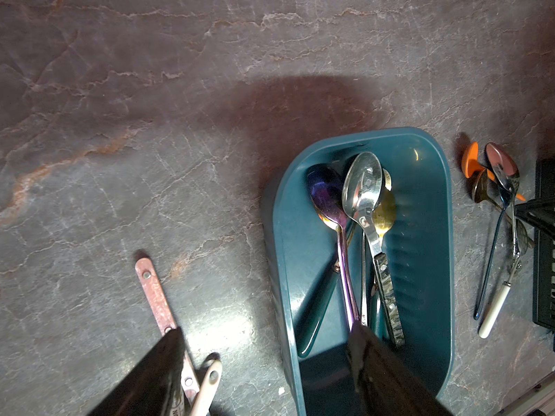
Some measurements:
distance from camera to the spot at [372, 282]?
Roughly 26.0 centimeters.
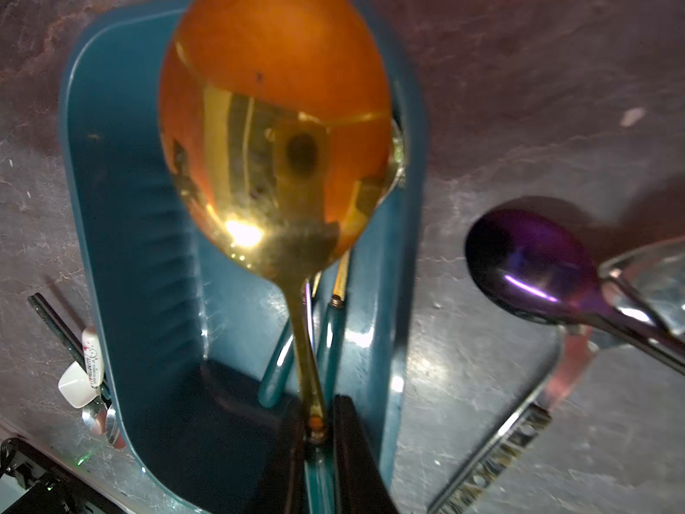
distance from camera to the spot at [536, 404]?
Roughly 17.1 centimeters.
